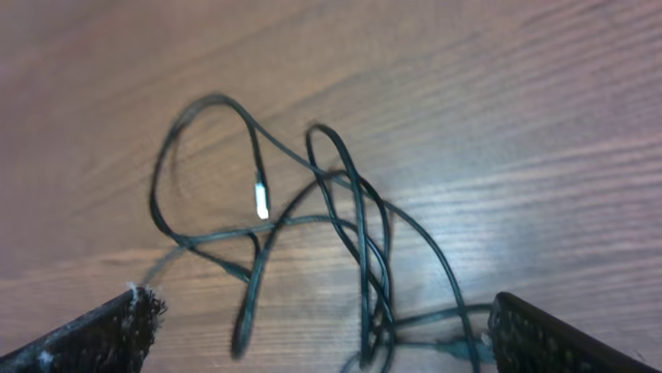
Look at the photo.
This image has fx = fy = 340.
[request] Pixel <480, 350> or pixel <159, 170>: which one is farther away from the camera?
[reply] Pixel <159, 170>
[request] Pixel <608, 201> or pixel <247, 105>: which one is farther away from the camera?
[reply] Pixel <247, 105>
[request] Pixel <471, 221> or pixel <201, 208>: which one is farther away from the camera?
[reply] Pixel <201, 208>
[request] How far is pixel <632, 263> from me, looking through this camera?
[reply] 8.2 inches
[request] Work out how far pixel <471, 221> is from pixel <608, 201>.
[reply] 3.4 inches
